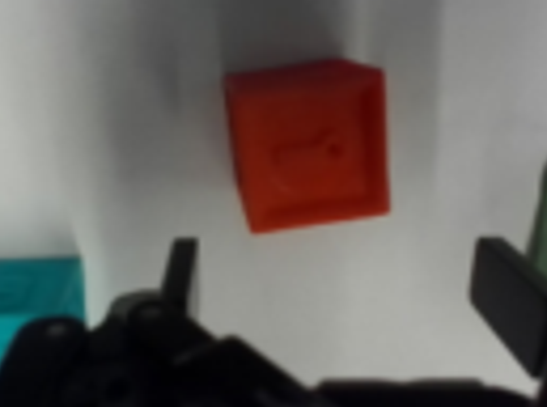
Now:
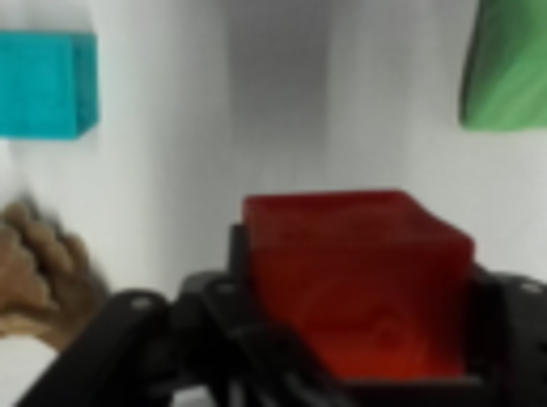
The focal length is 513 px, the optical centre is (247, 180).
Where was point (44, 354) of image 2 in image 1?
out of view
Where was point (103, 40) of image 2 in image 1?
[89, 262]
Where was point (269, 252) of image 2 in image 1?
moved
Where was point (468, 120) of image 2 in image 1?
hidden
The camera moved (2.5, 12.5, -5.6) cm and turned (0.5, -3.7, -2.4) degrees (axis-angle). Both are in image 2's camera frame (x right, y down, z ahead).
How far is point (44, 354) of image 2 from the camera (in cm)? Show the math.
Same point in image 1: out of view, so can't triangulate
Estimated depth ≈ 36.5 cm
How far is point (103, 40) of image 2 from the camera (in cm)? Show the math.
Same point in image 1: (89, 262)
Lens distortion: small
With the camera's turn undone = (89, 262) rotated by (-0.5, 3.7, 2.4) degrees = (121, 259)
Shift in y = 259 - 40 = 219 px
Pixels from centre = 259 - 180 = 79 px
Depth = (focal length · move down - pixels from centre · move ahead) / shift = (513 · 12.5 - 79 · (-5.6)) / 219 = (6412.5 - (-442.4)) / 219 = 6854.9 / 219 = 31.3 cm
